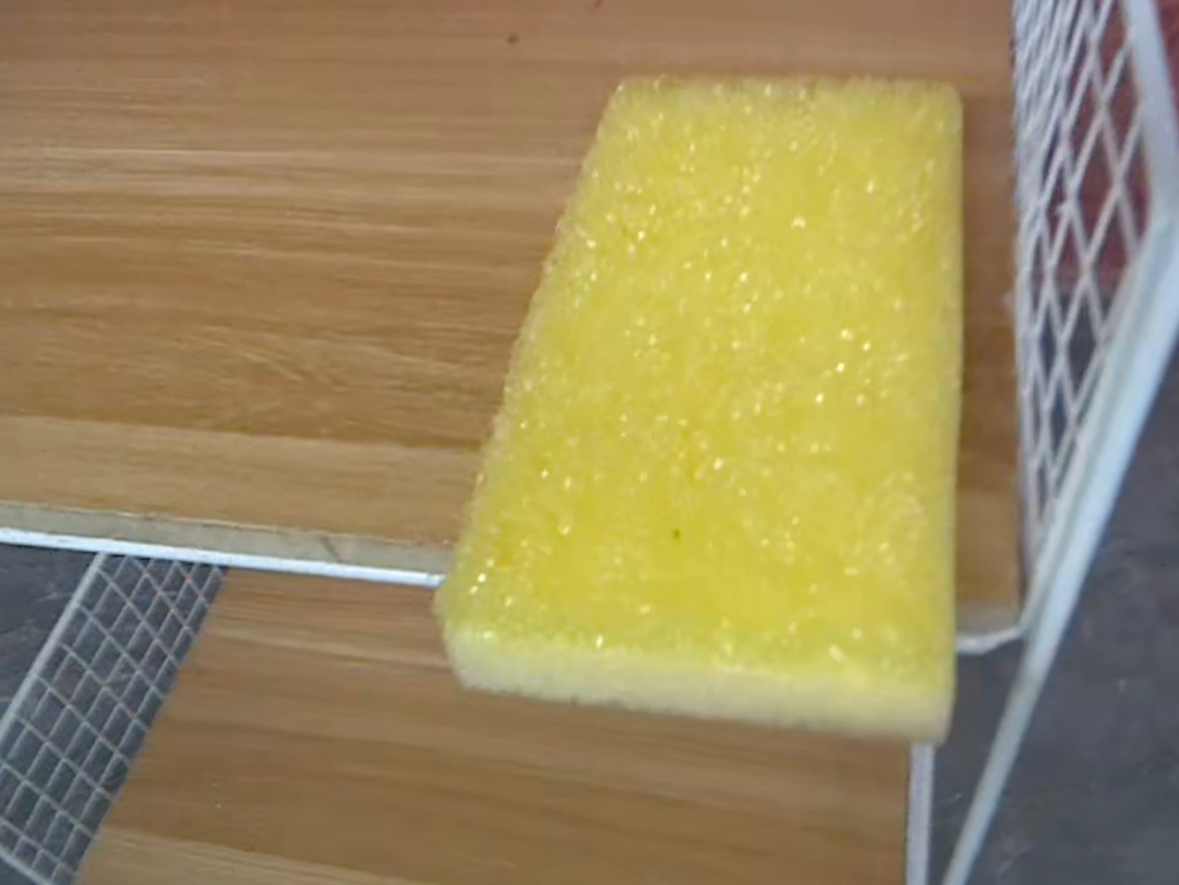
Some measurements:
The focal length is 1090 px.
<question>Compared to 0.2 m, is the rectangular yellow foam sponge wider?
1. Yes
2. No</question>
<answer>2. No</answer>
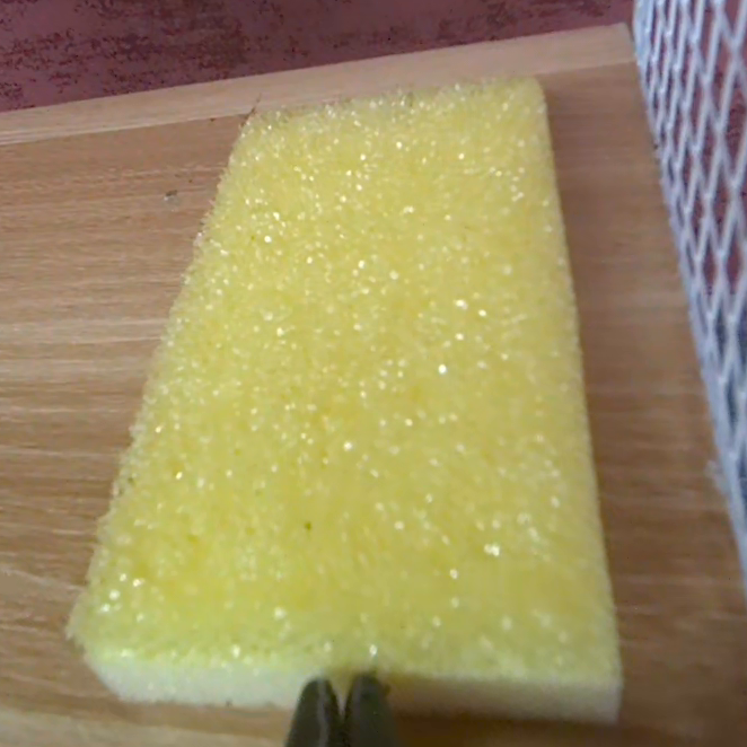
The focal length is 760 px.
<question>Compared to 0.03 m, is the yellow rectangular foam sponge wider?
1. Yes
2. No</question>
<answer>1. Yes</answer>
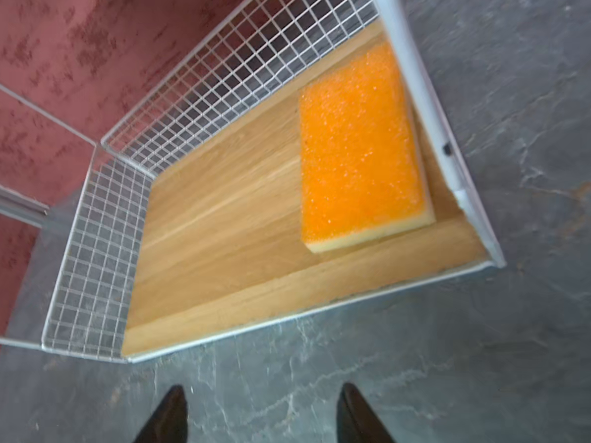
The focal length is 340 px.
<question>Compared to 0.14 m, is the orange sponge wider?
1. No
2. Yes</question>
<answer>1. No</answer>
